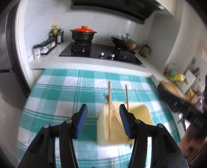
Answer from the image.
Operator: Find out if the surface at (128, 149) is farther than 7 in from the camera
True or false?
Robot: True
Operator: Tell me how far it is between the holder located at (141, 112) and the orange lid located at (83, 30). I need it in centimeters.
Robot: Straight line: 69.7 cm.
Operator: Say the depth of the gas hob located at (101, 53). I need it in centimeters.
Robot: About 59.4 cm from the camera.
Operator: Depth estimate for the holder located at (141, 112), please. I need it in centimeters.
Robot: About 25.7 cm from the camera.
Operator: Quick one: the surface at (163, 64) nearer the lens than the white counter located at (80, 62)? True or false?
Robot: False
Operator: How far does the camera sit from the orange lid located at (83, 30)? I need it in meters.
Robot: The camera is 0.538 m from the orange lid located at (83, 30).
